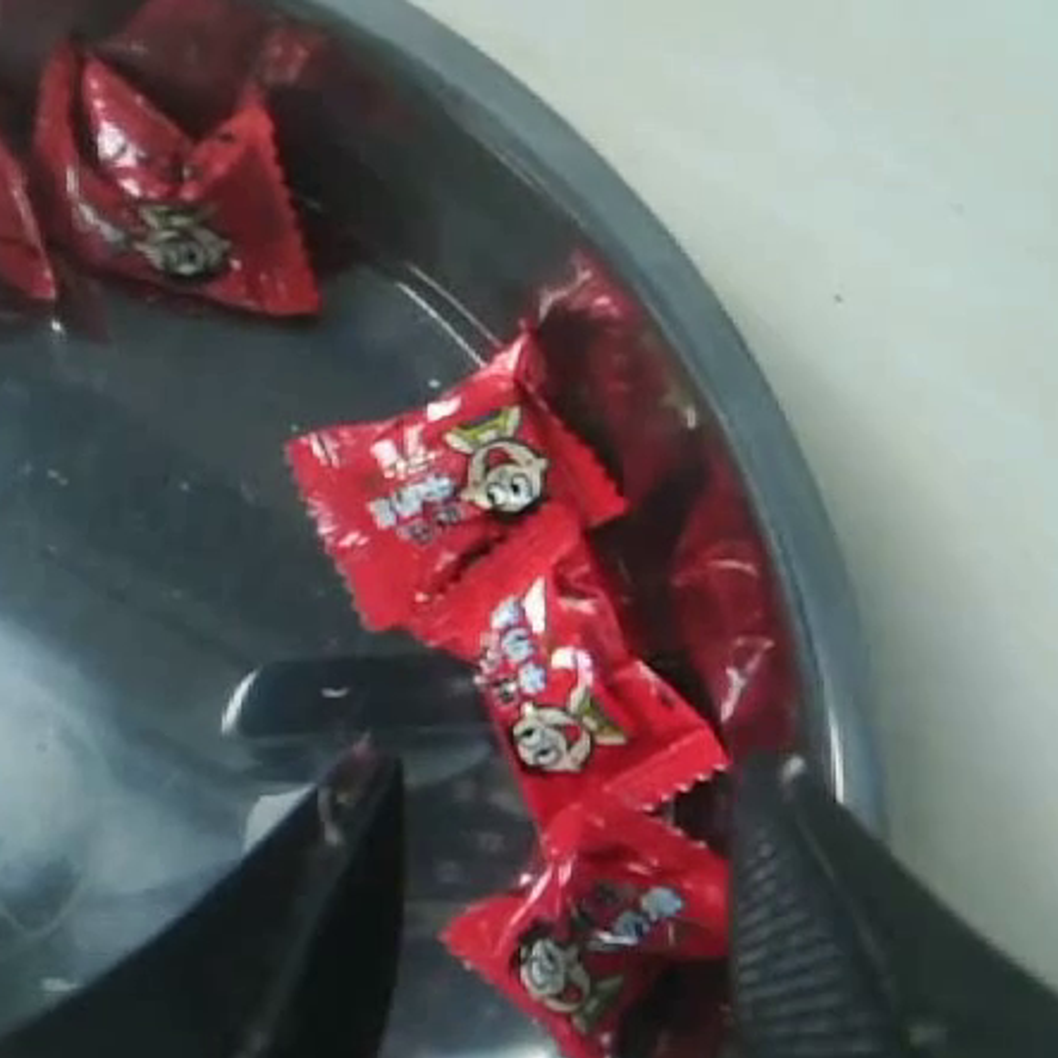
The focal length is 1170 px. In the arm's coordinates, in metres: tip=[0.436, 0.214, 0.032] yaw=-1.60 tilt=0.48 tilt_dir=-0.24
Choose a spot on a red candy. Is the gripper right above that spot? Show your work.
Red candy: pixel (598, 935)
Going straight down, the gripper lands at: (545, 793)
Gap right in the image ≈ 0.006 m
Gap up in the image ≈ -0.017 m
Image right, in the arm's axes = (cos(yaw), sin(yaw)) = (cos(-1.60), sin(-1.60)) = (-0.029, -1.000)
Image up, in the arm's axes = (-sin(yaw), cos(yaw)) = (1.000, -0.029)
Move = gap right × image right + gap up × image up = 0.006 × (-0.029, -1.000) + (-0.017) × (1.000, -0.029) = (-0.017, -0.006) m
Goal = tip + move = (0.436, 0.214) + (-0.017, -0.006) = (0.419, 0.208) m
Distance to move = √((-0.017)² + (-0.006)²) = 0.018 m
Lined up (within 0.02 m)? 0.018 < 0.02, so yes
